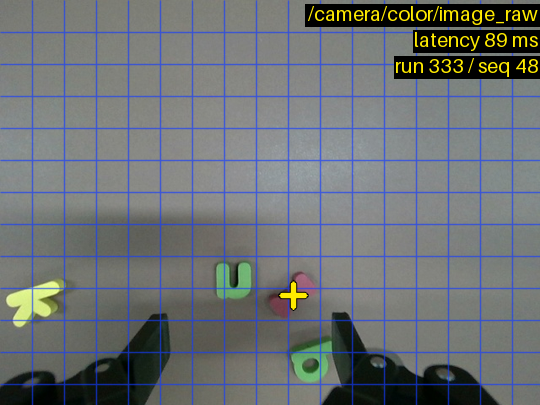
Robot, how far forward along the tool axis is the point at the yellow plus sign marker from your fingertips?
5.6 cm
